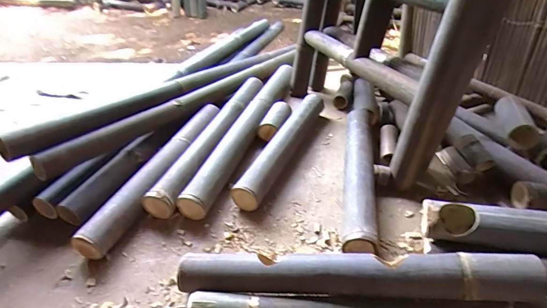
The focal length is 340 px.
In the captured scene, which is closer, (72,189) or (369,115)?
(72,189)

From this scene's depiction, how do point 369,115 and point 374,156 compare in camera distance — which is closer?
point 374,156

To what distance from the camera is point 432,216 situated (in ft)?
2.123

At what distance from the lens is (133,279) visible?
71.9 centimetres

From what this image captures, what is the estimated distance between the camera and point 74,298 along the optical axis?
2.247 feet

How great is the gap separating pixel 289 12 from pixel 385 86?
6.009ft

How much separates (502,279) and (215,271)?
18.74 inches

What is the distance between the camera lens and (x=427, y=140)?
79.6cm

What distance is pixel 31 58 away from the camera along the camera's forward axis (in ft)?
7.265

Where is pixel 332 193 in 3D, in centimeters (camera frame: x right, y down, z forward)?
(15.2, 10.2, 88.5)

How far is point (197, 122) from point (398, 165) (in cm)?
60.8

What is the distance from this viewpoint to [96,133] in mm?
882

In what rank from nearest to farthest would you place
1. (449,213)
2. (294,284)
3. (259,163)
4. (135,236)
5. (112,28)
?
1. (294,284)
2. (449,213)
3. (135,236)
4. (259,163)
5. (112,28)

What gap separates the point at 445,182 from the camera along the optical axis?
88.8cm

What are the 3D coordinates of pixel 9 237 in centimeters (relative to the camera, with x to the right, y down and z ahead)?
(-62.6, 19.7, 81.8)

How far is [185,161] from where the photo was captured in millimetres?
912

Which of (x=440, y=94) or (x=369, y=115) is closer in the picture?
(x=440, y=94)

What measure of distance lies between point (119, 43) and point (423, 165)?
6.984 feet

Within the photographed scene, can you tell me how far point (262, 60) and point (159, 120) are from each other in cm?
60.1

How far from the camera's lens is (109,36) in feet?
7.465

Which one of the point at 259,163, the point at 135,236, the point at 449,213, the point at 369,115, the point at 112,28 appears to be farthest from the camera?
the point at 112,28

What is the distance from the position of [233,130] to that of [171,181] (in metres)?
0.247

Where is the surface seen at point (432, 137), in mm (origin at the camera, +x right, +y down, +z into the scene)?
(374, -38, 802)
